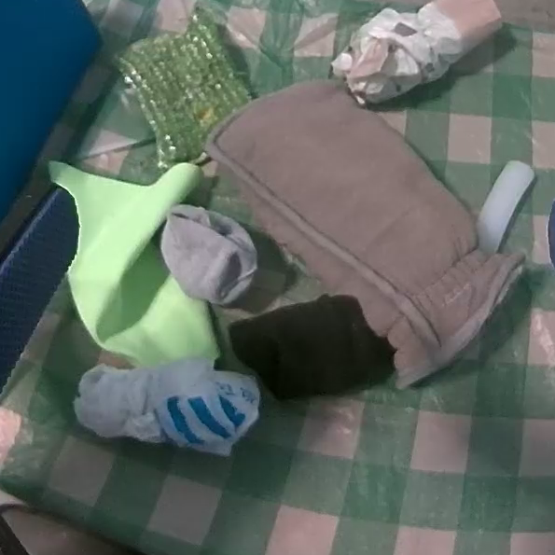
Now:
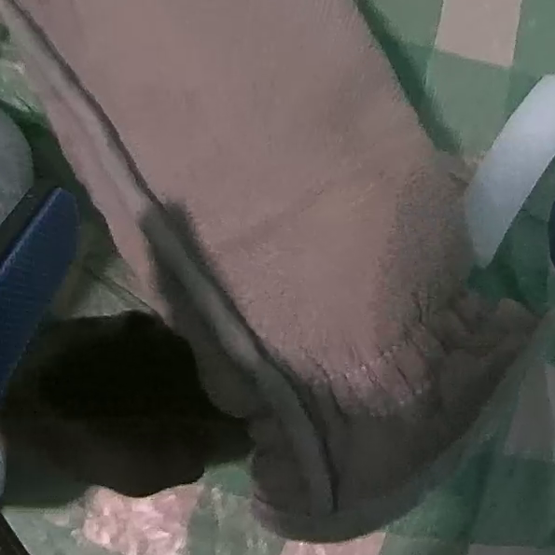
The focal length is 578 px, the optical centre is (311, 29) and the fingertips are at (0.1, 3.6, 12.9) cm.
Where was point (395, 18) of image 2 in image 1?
[424, 148]
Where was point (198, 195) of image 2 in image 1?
[350, 229]
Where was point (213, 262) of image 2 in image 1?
[364, 256]
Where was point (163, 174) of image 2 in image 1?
[331, 225]
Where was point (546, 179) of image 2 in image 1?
[517, 214]
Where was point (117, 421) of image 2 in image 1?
[328, 341]
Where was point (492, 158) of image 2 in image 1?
[486, 206]
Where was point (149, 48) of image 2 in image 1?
[315, 173]
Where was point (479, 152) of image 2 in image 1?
[479, 207]
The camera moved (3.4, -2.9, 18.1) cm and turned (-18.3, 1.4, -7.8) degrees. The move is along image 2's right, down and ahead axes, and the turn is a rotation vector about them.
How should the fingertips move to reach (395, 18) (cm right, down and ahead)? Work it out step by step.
In image 1: (424, 148)
Lens distortion: too large to triangulate
Estimated depth ≈ 20.2 cm
Right of the camera = (x − centre x) × depth ÷ focal length = (395 − 311) × 20.2 ÷ 578 = 2.9 cm
Down from the camera = (y − centre y) × depth ÷ focal length = (18 − 29) × 20.2 ÷ 578 = -0.4 cm
Offset = (right, down, depth) − fingertips = (2.9, -0.4, 20.2) − (0.1, 3.6, 12.9) = (2.8, -4.0, 7.3) cm
Between the fingers? no
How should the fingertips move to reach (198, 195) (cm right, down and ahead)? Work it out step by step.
In image 1: (350, 229)
Lens distortion: too large to triangulate
Estimated depth ≈ 13.2 cm
Right of the camera ≈ -2.7 cm
Down from the camera ≈ 3.9 cm
Offset = (right, down, depth) − fingertips = (-2.7, 3.9, 13.2) − (0.1, 3.6, 12.9) = (-2.8, 0.3, 0.3) cm
Between the fingers? maybe
